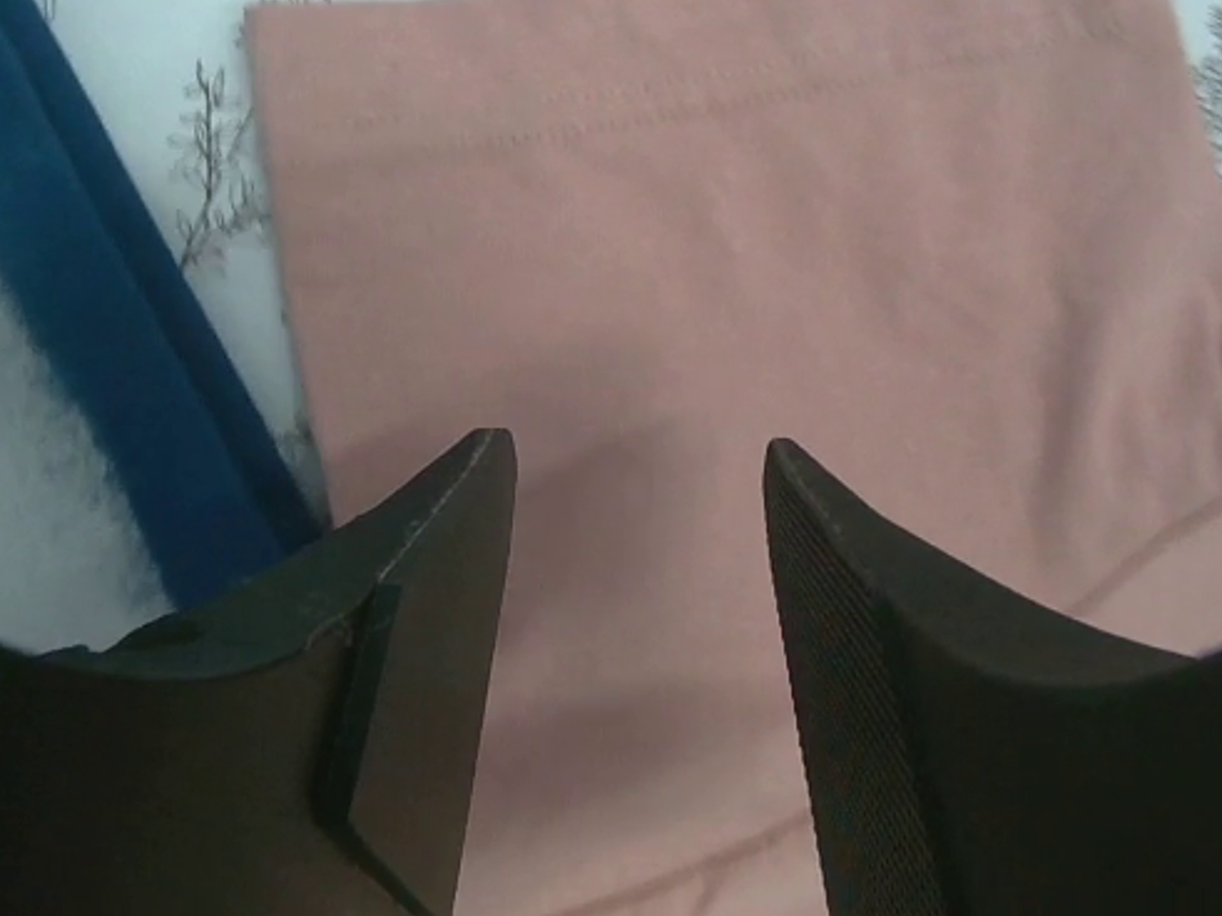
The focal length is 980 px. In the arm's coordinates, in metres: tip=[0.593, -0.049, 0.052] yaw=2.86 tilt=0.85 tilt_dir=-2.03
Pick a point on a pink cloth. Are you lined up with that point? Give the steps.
Pink cloth: at (877, 202)
Spot straight below the gripper: (600, 428)
Error right in the image: about 0.052 m
Error up in the image: about 0.042 m
Image right, in the arm's axes = (cos(yaw), sin(yaw)) = (cos(2.86), sin(2.86)) = (-0.961, 0.278)
Image up, in the arm's axes = (-sin(yaw), cos(yaw)) = (-0.278, -0.961)
Move = error right * image right + error up * image up = 0.052 * (-0.961, 0.278) + 0.042 * (-0.278, -0.961) = (-0.062, -0.026) m
Target = tip + move = (0.593, -0.049) + (-0.062, -0.026) = (0.531, -0.075) m
Length of the move = sqrt((-0.062)^2 + (-0.026)^2) = 0.067 m
Lined up (within 0.02 m)? 0.067 >= 0.02, so no
